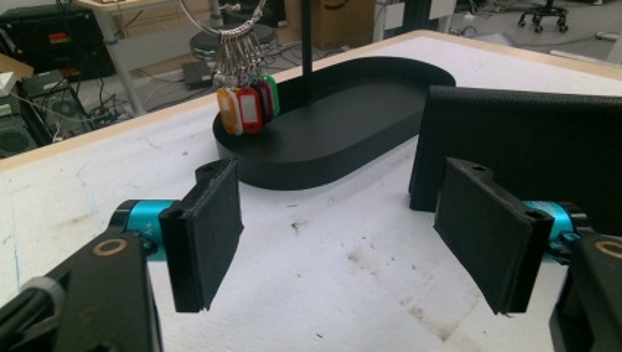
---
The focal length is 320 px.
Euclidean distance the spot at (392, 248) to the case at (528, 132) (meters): 0.114
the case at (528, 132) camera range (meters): 0.199
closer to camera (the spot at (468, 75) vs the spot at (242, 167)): spot at (242, 167)
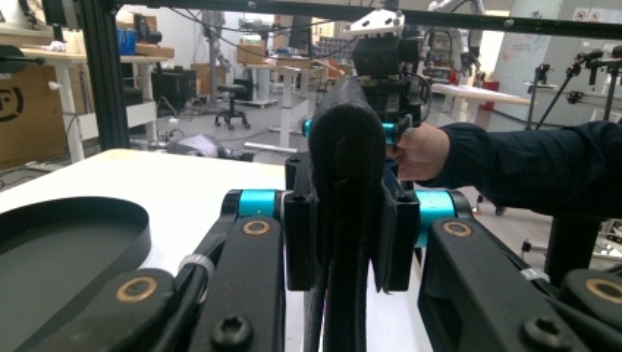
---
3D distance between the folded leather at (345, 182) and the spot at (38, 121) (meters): 2.674
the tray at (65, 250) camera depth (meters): 0.321
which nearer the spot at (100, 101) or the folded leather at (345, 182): folded leather at (345, 182)
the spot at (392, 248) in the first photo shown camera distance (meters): 0.220
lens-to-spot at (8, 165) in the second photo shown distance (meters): 1.955
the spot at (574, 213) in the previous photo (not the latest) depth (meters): 0.079
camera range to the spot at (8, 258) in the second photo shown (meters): 0.303
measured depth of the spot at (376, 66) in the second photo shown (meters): 0.292
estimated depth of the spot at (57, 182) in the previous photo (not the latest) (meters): 0.298
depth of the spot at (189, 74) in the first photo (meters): 2.133
